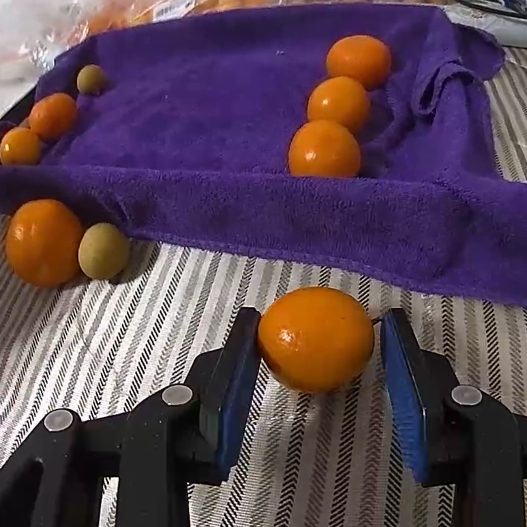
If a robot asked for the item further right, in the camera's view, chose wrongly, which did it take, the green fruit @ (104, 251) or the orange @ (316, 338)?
the green fruit
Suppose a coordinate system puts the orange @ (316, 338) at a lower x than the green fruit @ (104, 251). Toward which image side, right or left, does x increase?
left
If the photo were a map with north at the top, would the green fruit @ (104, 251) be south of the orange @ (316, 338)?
no
